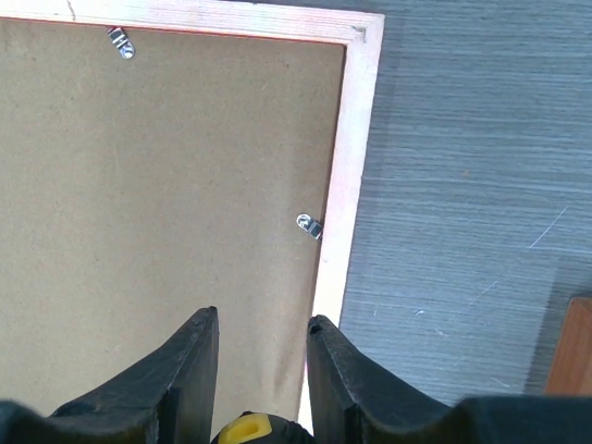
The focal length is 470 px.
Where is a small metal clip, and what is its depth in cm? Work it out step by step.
Location: (122, 42)
Endpoints: (111, 27), (131, 57)
Apparent span = sqrt((131 - 111)^2 + (57 - 27)^2) = 36 px
True span ≈ 1.8 cm
Depth = focal length * true span / apparent span = 470 * 1.8 / 36 = 23.5 cm
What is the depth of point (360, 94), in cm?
23.2
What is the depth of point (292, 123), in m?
0.250
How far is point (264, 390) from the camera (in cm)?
30.2
